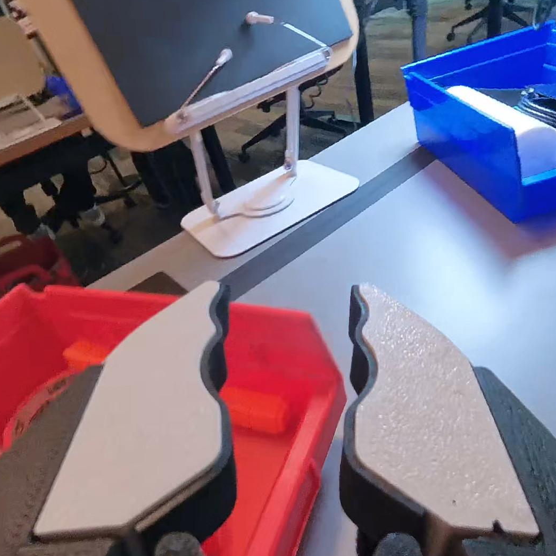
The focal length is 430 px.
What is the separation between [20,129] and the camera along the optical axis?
5.000 feet

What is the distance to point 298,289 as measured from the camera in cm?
45.0

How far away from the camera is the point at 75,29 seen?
0.431 meters

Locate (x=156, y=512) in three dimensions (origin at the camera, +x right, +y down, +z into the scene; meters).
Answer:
(-0.018, 0.036, 0.062)

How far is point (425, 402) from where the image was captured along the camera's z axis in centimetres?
8.1

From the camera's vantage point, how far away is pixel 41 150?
1521mm

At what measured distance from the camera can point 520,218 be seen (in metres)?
0.432

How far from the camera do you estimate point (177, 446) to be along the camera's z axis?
0.072m

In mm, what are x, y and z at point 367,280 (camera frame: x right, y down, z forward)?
(92, 6, 433)

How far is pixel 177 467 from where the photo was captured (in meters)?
0.068

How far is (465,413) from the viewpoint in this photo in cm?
7.8

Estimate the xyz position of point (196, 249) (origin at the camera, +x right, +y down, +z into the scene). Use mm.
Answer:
(-107, -32, 575)
